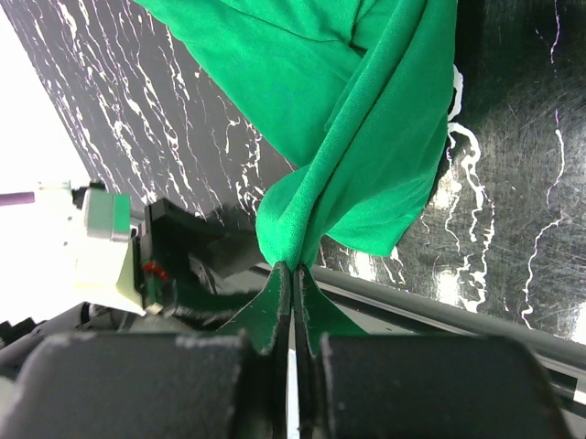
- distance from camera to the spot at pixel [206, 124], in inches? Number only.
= 14.6
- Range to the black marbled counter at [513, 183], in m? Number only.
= 0.204
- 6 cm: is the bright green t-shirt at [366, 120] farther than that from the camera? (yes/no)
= Yes
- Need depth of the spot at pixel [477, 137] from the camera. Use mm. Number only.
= 205
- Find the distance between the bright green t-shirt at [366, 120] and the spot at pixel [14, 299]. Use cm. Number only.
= 82.7
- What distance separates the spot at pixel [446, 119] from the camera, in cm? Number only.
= 20.4
